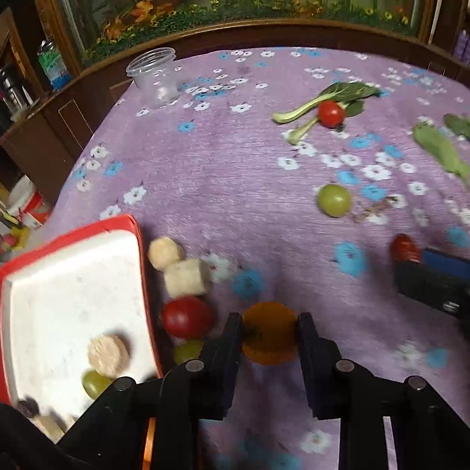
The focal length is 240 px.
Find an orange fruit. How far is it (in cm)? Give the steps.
Location: (269, 315)
Edges: (269, 301), (269, 365)
Size in the image = 365 - 301 = 64 px
Physical size ≈ 3.5 cm
Distance from the camera = focal length * physical size / size in the image = 240 * 3.5 / 64 = 13.1 cm
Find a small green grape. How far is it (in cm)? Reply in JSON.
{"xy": [187, 350], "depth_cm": 13.9}
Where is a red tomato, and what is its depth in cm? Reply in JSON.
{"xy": [187, 317], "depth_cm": 14.1}
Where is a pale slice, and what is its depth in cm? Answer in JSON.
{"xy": [109, 354], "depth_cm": 12.8}
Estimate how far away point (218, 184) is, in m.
0.215
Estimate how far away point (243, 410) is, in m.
0.136
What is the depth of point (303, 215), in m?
0.198
